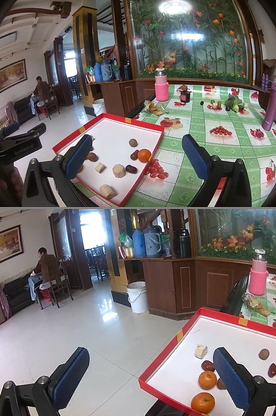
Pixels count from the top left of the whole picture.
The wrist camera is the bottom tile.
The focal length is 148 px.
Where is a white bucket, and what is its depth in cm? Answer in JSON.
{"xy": [138, 297], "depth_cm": 195.8}
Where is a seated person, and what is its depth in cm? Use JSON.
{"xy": [45, 272], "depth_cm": 233.5}
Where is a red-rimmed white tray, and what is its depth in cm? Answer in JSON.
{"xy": [239, 321], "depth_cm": 32.9}
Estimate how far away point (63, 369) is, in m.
0.071
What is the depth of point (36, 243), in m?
3.273
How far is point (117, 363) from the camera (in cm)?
125.2
